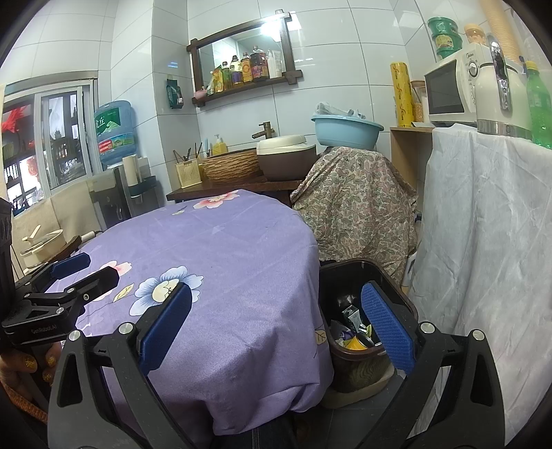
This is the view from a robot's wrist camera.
<question>Is the camera closer to the light blue basin located at (x=347, y=131) than to the spot at (x=203, y=178)?</question>
<answer>yep</answer>
<question>Is the camera closer to the spot at (x=362, y=244) than to the trash bin located at (x=397, y=294)?</question>
<answer>nope</answer>
<question>Is the camera closer to the spot at (x=195, y=83) than to the paisley cloth located at (x=355, y=204)?</question>
<answer>nope</answer>
<question>Is the camera closer to the spot at (x=397, y=111) than to the spot at (x=383, y=133)?</question>
<answer>yep</answer>
<question>I'd like the distance from the camera to the spot at (x=391, y=267). I need it in inches.</question>
<answer>35.1 inches</answer>
<question>depth of the spot at (x=148, y=77)
I need it in inches.</question>
<answer>34.9 inches</answer>
<question>distance from the light blue basin located at (x=347, y=131) to the paisley cloth located at (x=355, y=204)? I need it in inches.</question>
<answer>12.3 inches</answer>
